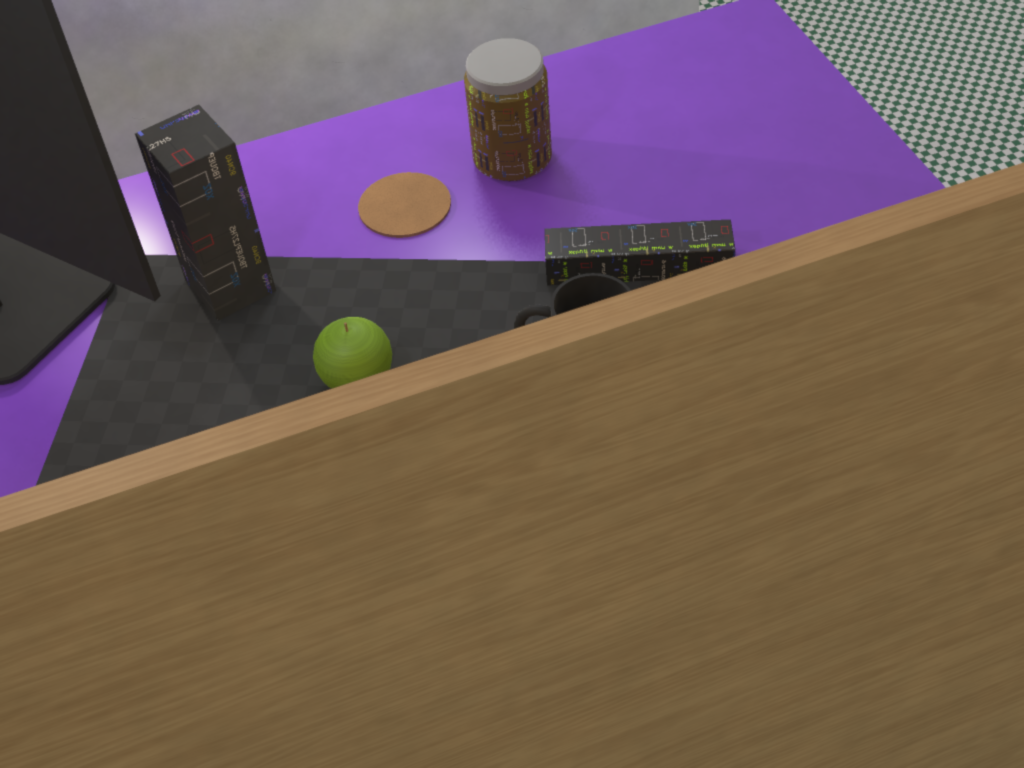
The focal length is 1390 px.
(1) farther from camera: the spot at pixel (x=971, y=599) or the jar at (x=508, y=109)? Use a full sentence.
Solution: From the camera's viewpoint, the farther of the spot at pixel (x=971, y=599) and the jar at (x=508, y=109) is the jar at (x=508, y=109).
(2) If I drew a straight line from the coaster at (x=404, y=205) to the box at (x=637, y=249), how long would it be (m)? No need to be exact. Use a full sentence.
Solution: As the crow flies, the coaster at (x=404, y=205) to the box at (x=637, y=249) is 0.3 meters.
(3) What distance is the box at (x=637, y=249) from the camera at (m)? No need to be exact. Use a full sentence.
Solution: From the lens, the box at (x=637, y=249) is about 1.4 meters away.
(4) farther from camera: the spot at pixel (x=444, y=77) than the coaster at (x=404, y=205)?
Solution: yes
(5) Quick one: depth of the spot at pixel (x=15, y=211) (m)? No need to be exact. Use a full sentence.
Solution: The spot at pixel (x=15, y=211) lies at roughly 1.2 meters from the camera.
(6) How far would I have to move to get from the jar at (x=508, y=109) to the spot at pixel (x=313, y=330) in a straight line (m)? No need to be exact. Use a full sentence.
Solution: The segment joining the jar at (x=508, y=109) and the spot at pixel (x=313, y=330) has a length of 0.3 meters.
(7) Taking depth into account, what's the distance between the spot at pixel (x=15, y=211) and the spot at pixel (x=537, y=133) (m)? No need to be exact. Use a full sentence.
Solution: The spot at pixel (x=15, y=211) and the spot at pixel (x=537, y=133) sit about 0.5 meters from each other.
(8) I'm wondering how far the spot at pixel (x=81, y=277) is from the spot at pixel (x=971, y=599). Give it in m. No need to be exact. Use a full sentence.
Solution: Measured point to point, the spot at pixel (x=971, y=599) and the spot at pixel (x=81, y=277) are 0.9 meters apart.
